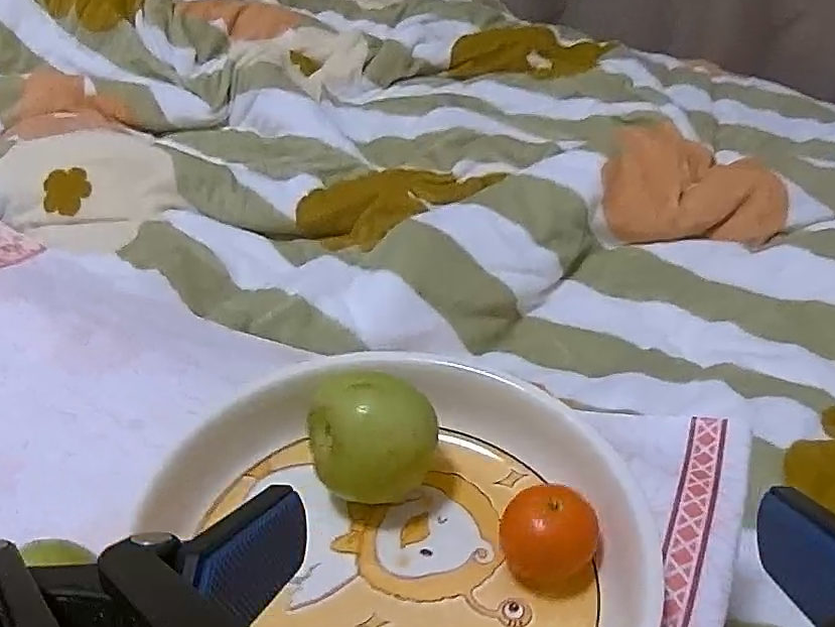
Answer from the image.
Is the green apple at 373,426 more than 0.04 metres wide, edge to edge? Answer in JSON.
Answer:
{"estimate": true}
The green apple at 373,426 is how far from the camera in m? Answer in JSON.
Answer:
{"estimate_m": 0.278}
How far does the camera sit from the plate at 406,600 in m? Answer in JSON.
Answer:
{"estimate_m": 0.271}
